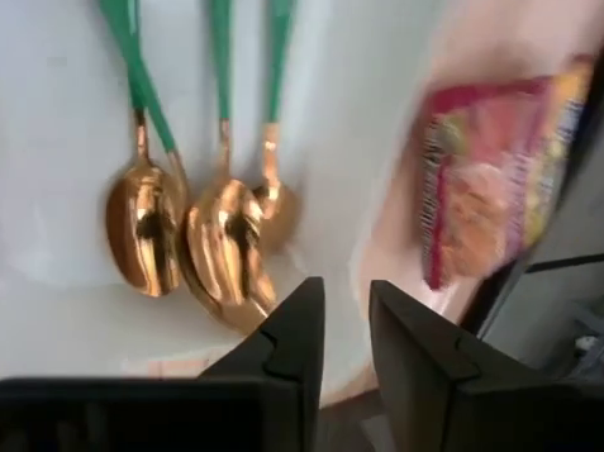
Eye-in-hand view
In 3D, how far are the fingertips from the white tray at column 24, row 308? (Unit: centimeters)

Roughly 13 cm.

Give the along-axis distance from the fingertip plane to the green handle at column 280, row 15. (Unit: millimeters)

Approximately 83 mm.

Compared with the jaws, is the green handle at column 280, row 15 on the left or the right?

Left, as far as I can tell.

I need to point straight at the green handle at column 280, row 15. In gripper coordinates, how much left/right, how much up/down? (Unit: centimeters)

The gripper should go 2 cm left and 8 cm up.

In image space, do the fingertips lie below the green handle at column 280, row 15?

Yes.

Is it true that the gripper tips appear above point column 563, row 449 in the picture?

Yes.

